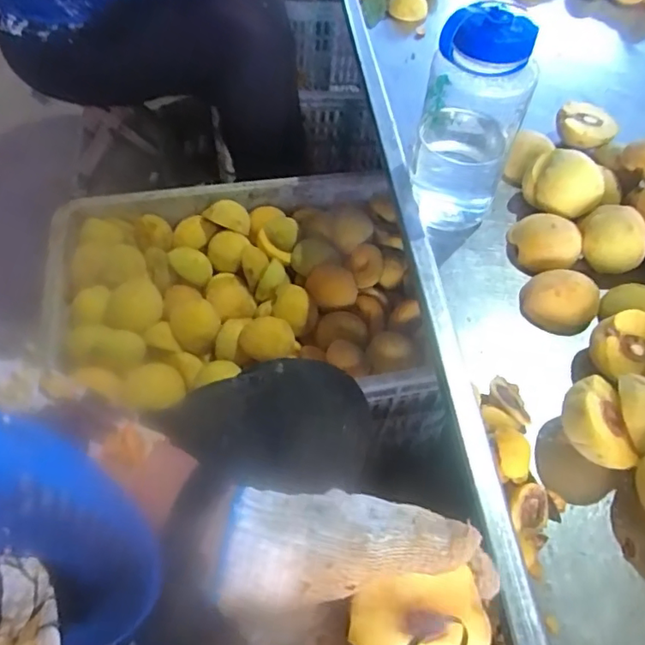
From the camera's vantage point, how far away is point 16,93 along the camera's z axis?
146.3 cm

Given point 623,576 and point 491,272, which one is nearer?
point 623,576

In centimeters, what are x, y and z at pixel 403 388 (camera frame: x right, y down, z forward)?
(10.0, 8.0, 67.4)

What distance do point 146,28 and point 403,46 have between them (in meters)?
0.408

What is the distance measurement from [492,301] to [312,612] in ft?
1.142

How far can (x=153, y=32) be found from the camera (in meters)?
0.839

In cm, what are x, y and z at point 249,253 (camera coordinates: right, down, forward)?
(-10.3, -9.8, 76.0)

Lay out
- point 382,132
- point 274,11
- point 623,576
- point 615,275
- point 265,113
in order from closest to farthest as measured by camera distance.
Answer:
point 623,576 < point 615,275 < point 382,132 < point 274,11 < point 265,113

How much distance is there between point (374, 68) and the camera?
67.7 centimetres

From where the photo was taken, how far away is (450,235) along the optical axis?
58.5cm

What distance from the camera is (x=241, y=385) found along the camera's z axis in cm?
46.9

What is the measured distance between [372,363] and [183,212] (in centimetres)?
37.5

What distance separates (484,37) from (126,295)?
0.492m

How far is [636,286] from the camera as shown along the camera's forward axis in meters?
0.516

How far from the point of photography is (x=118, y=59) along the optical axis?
0.899 metres

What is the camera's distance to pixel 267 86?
889 millimetres

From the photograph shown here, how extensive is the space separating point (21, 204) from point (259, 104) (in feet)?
2.174

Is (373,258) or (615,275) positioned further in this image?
(373,258)

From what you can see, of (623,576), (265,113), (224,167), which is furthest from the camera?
(224,167)

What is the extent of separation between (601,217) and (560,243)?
0.047m

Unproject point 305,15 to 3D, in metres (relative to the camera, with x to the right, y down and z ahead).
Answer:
(-0.039, -0.683, 1.174)

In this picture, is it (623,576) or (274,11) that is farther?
(274,11)

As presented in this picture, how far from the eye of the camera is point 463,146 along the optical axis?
21.78 inches
